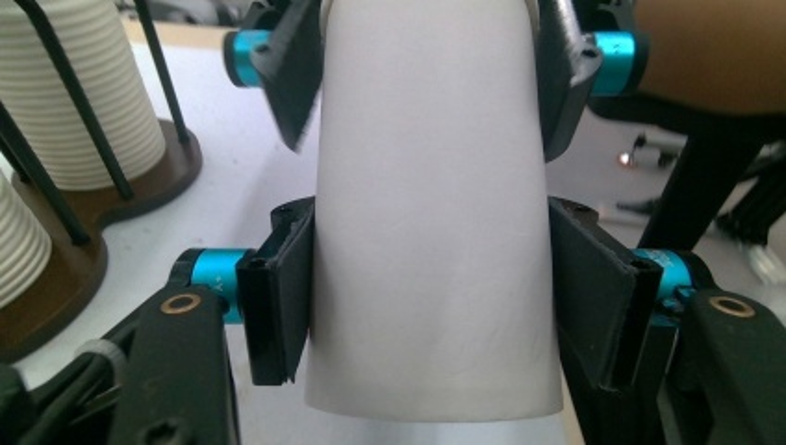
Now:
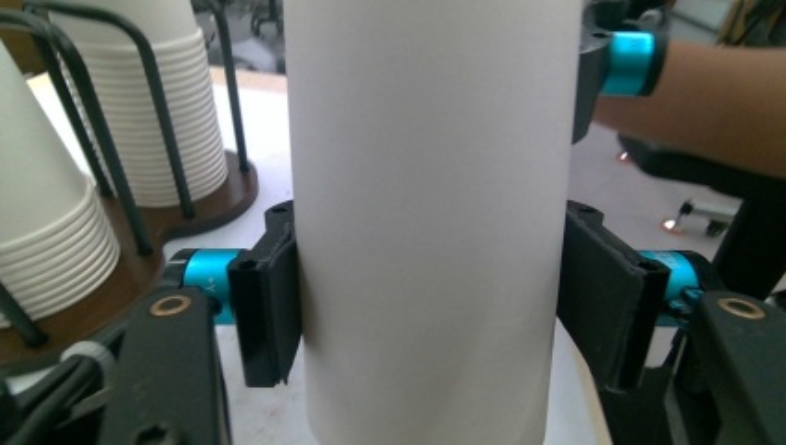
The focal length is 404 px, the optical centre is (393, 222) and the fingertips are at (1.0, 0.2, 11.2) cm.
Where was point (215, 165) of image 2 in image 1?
[150, 139]
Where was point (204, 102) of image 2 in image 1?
[125, 69]
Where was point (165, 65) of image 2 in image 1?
[67, 30]
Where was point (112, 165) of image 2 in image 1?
[20, 149]
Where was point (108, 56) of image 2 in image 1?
out of view
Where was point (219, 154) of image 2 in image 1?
[153, 126]
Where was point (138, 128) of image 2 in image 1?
[45, 105]
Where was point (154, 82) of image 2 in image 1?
[56, 51]
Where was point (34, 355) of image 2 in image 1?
out of view
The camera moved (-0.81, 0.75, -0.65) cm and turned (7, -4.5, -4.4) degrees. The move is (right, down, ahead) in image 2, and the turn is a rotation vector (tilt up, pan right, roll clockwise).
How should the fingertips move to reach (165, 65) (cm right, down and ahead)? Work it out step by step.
Same point in image 1: (67, 30)
Lens distortion: small
With the camera's turn undone = (67, 30) rotated by (-7, 4.5, 4.4) degrees = (142, 75)
Parallax in x = 142 - 165 = -23 px
Pixels from centre = 142 - 393 = -251 px
Depth = (focal length · move right - pixels from centre · move ahead) / parallax = (404 · (-0.81) - (-251) · (-0.65)) / (-23) = (-327.24 - 163.15) / (-23) = -490.39 / (-23) = 21.3 cm
Right of the camera = (x - centre x) · depth / focal length = (165 - 393) · 21.3 / 404 = -12.0 cm
Down from the camera = (y - centre y) · depth / focal length = (65 - 222) · 21.3 / 404 = -8.3 cm
Offset = (right, down, depth) - fingertips = (-12.0, -8.3, 21.3) - (1.0, 0.2, 11.2) = (-13.0, -8.5, 10.1) cm
Is that point where the fingertips would close? no
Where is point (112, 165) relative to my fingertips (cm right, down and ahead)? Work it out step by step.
Same point in image 1: (20, 149)
Lens distortion: small
With the camera's turn undone = (20, 149) rotated by (-7, 4.5, 4.4) degrees = (85, 177)
Parallax in x = 85 - 112 = -27 px
Pixels from centre = 85 - 393 = -308 px
Depth = (focal length · move right - pixels from centre · move ahead) / parallax = (404 · (-0.81) - (-308) · (-0.65)) / (-27) = (-327.24 - 200.2) / (-27) = -527.44 / (-27) = 19.5 cm
Right of the camera = (x - centre x) · depth / focal length = (112 - 393) · 19.5 / 404 = -13.6 cm
Down from the camera = (y - centre y) · depth / focal length = (165 - 222) · 19.5 / 404 = -2.8 cm
Offset = (right, down, depth) - fingertips = (-13.6, -2.8, 19.5) - (1.0, 0.2, 11.2) = (-14.6, -3.0, 8.3) cm
Is that point where the fingertips would close? no
